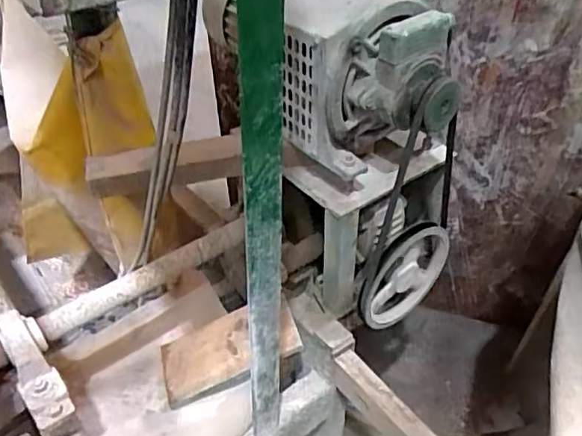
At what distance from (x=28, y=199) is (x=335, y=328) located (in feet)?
2.647

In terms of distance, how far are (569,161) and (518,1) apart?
0.366 meters

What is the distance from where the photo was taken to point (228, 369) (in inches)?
38.12

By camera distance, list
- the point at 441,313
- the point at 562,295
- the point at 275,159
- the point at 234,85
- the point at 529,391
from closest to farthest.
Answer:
the point at 275,159 → the point at 562,295 → the point at 234,85 → the point at 529,391 → the point at 441,313

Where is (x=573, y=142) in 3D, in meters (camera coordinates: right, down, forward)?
(0.555, -0.149, 1.123)

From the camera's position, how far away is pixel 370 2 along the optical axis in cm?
79.1

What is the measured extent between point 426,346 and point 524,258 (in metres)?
0.343

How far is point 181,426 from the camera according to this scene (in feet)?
3.090

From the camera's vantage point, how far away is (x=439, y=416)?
4.704 ft

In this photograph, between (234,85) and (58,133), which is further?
(234,85)

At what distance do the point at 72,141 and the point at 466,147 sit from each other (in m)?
0.769

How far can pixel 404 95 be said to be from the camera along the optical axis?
777mm

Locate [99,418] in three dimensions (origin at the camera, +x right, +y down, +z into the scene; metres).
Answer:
(-0.311, 0.327, 0.951)

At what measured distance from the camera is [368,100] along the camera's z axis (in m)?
0.807

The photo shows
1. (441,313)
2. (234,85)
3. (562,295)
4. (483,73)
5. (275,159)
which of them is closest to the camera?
(275,159)

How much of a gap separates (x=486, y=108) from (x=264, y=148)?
2.264 feet

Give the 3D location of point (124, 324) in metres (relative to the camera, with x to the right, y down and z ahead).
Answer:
(-0.313, 0.200, 1.095)

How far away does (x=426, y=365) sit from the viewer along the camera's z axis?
151.2 centimetres

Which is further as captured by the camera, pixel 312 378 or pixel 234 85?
pixel 234 85

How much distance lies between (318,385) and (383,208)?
34.5 centimetres

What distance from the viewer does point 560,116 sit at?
3.582ft

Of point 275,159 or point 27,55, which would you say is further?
point 27,55

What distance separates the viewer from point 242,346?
994 mm
